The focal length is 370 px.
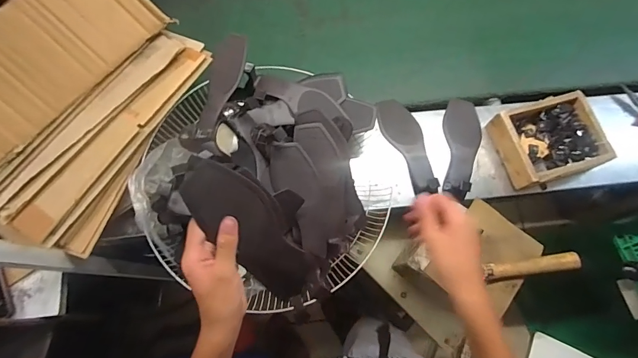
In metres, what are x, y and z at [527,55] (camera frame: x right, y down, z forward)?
(0.495, -0.295, 0.890)

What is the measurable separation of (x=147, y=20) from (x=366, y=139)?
49.1cm

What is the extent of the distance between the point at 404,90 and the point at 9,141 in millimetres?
741

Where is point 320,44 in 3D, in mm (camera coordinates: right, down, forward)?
(3, -314, 868)

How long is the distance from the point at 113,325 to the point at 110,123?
0.809 meters

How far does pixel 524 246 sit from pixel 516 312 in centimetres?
84.6

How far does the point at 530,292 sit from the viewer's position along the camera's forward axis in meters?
1.495

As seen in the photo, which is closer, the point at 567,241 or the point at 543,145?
the point at 543,145

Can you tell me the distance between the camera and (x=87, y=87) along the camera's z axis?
65.2cm

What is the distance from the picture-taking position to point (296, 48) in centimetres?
86.5

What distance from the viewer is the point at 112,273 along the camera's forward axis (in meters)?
0.755

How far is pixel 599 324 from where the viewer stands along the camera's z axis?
1281 millimetres

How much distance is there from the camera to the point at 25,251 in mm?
518

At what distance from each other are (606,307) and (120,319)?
1.610 meters

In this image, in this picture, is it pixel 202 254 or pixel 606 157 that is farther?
pixel 606 157

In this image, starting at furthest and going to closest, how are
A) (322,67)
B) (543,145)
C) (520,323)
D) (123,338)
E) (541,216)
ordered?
(541,216) → (520,323) → (123,338) → (322,67) → (543,145)

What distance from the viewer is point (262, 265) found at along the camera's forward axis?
475 mm

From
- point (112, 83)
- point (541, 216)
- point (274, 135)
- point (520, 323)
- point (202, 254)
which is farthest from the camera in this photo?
point (541, 216)

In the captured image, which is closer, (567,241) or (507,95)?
(507,95)

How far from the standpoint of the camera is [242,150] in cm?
59.9

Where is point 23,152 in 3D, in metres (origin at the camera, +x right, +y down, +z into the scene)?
(-0.487, -0.043, 0.616)

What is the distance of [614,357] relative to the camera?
1.213 metres

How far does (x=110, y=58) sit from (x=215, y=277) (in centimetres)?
49.0
